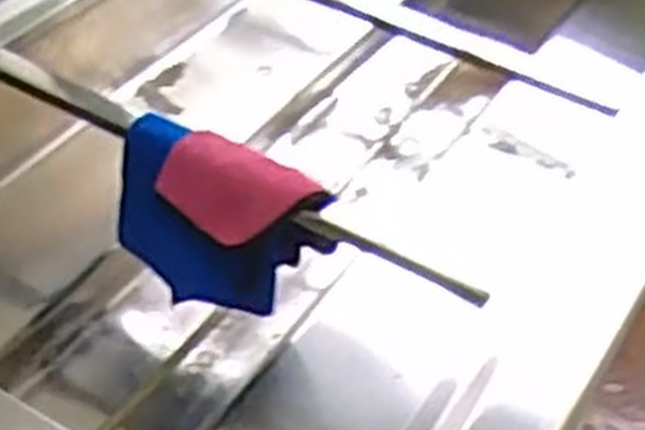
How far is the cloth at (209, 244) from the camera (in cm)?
100.1
